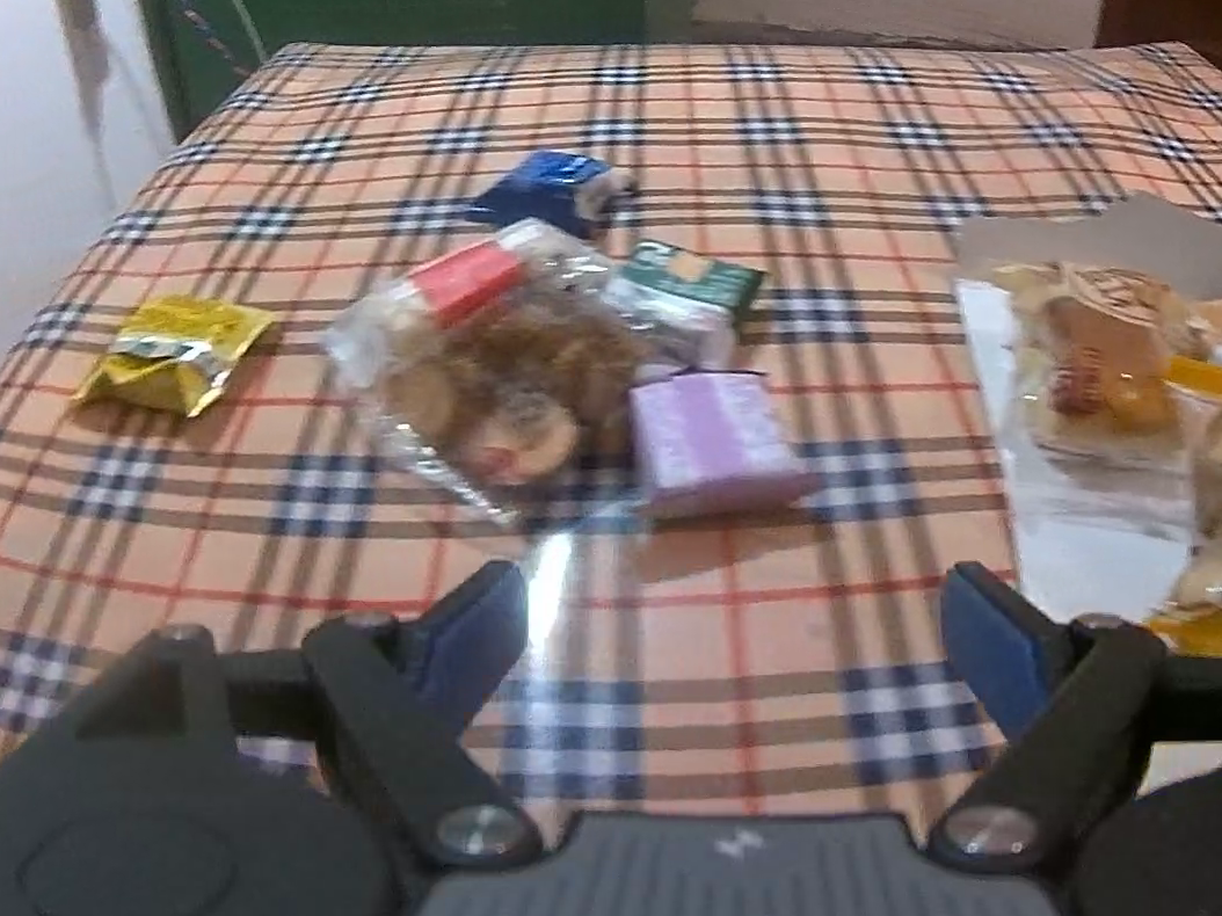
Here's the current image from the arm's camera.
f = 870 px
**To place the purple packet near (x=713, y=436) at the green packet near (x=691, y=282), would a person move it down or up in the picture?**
up

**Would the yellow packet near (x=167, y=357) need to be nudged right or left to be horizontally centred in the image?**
right

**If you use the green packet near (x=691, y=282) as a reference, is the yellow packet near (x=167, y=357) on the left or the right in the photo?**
left

